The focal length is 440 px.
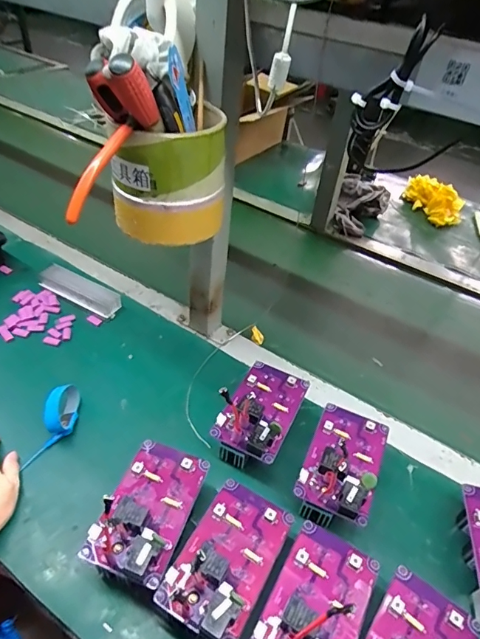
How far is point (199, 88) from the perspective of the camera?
480mm

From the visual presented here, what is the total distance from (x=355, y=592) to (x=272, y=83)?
18.81 inches

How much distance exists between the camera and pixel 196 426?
1.950ft

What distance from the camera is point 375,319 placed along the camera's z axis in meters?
0.752

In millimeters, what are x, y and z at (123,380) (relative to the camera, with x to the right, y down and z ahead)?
(-170, 89, 640)

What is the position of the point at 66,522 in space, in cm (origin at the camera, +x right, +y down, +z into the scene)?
(-19.5, 22.9, 49.3)

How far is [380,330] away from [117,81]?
1.826 feet

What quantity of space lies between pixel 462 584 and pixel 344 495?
167 millimetres

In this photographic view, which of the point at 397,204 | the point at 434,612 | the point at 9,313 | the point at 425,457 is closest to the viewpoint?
the point at 434,612

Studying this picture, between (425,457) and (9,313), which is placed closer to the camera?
(425,457)

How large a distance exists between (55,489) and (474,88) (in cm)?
60.0

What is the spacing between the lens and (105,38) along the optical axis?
372 mm

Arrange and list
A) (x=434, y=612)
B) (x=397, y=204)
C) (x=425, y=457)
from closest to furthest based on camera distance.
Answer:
1. (x=434, y=612)
2. (x=425, y=457)
3. (x=397, y=204)

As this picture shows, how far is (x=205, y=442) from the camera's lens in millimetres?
578

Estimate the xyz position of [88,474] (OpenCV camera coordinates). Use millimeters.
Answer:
(-184, 189, 533)

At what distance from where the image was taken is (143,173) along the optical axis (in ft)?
1.424

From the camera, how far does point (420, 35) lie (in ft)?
1.018

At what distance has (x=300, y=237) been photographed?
1019mm

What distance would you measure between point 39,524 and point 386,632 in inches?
14.70

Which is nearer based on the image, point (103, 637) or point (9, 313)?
point (103, 637)

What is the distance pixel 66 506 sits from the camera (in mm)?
506

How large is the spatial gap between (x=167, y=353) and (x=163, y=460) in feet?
0.709

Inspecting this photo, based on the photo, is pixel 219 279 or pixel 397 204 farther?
pixel 397 204
